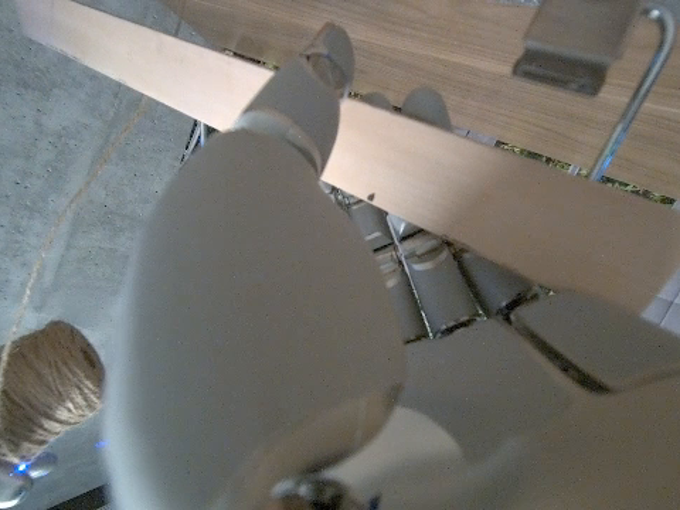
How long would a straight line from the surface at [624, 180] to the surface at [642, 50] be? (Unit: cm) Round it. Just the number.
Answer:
23
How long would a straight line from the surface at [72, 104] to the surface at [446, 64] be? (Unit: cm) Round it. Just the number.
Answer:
82
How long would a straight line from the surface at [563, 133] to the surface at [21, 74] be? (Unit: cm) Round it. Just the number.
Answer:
97
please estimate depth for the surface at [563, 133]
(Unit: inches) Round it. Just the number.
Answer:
15
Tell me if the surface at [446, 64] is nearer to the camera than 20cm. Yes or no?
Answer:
no
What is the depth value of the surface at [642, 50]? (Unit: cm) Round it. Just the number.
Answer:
23
